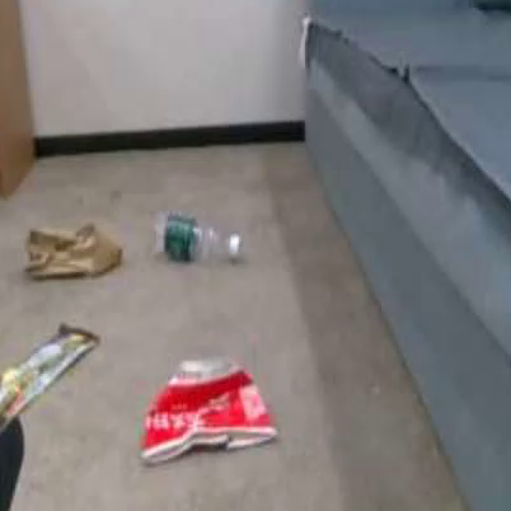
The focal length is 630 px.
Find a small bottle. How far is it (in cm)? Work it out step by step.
Location: (184, 240)
Edge pixels: (155, 238), (240, 238)
Apparent span = 240 − 155 = 85 px
Actual span ≈ 16.4 cm
Depth = focal length × actual span / apparent span = 630 × 16.4 / 85 = 121.6 cm
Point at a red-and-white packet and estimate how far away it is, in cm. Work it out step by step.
Location: (210, 408)
Edge pixels: (146, 417), (261, 396)
Apparent span = √((261 − 146)² + (417 − 396)²) = 117 px
Actual span ≈ 14.6 cm
Depth = focal length × actual span / apparent span = 630 × 14.6 / 117 = 78.6 cm
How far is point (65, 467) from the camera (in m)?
0.741
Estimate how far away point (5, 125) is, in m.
1.593
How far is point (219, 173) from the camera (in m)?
1.643
